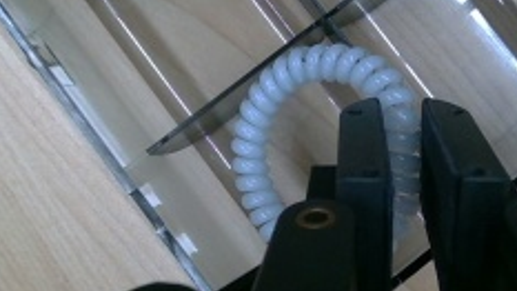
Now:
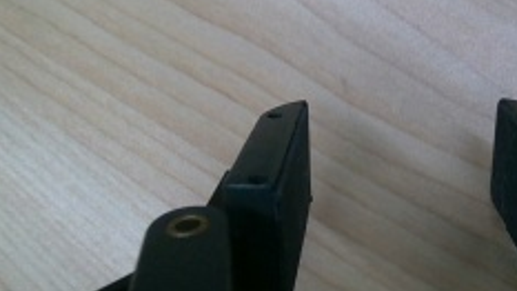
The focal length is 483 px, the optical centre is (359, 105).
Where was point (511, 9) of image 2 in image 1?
out of view
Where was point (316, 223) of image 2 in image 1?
out of view
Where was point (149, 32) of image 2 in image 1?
out of view
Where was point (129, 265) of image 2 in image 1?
out of view
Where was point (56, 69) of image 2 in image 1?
out of view
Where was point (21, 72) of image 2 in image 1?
out of view
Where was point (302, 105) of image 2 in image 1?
on the gripper
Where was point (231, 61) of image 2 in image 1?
out of view
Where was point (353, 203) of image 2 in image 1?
out of view
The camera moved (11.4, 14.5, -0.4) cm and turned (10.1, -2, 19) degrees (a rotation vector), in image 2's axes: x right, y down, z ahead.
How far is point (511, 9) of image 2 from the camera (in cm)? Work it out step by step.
In image 1: out of view, so can't triangulate
Depth: about 12.3 cm
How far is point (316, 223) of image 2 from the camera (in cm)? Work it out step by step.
In image 1: out of view, so can't triangulate
Depth: about 11.3 cm
